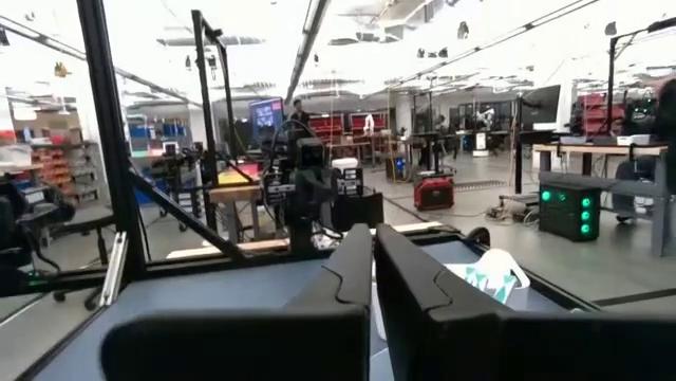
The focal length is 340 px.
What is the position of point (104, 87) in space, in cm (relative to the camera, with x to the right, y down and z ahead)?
(-46.1, -20.4, 66.9)

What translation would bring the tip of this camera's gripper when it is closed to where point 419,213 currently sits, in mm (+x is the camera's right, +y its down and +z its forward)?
(980, 253, 4006)

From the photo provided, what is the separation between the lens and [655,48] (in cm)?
350.3

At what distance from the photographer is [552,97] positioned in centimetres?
351.5

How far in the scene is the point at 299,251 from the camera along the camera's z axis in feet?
2.521

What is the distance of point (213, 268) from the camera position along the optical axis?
0.747 metres

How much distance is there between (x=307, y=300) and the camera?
0.063 metres

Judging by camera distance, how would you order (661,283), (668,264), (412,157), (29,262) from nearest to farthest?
(29,262) → (661,283) → (668,264) → (412,157)

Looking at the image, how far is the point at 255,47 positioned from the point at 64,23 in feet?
7.437

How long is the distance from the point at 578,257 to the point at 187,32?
4983mm

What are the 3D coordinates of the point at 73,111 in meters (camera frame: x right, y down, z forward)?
(-3.405, -1.016, 4.366)

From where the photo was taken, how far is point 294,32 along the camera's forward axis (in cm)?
437.1

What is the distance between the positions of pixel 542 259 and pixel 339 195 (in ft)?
8.947

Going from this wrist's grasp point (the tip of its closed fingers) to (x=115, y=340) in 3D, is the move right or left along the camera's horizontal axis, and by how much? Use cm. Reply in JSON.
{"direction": "left", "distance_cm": 3.4}

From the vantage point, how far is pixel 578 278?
2377 mm

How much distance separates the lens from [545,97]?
11.681ft

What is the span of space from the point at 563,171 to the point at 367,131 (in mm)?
2622

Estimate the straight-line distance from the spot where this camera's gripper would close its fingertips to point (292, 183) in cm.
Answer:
51.6

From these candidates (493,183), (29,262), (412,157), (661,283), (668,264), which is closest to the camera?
(29,262)

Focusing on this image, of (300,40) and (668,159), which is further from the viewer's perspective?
(300,40)

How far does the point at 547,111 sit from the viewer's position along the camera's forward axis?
3.553 metres

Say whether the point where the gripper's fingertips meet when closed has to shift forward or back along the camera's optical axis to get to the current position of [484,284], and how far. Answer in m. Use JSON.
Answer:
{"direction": "forward", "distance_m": 0.279}

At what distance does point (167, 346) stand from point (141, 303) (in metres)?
0.684

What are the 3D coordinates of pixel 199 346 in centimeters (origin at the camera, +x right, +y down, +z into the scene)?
(-1.4, 1.6, 3.5)

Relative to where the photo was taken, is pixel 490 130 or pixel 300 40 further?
pixel 490 130

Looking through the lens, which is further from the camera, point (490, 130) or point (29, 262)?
point (490, 130)

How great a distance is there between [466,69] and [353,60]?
5.616 feet
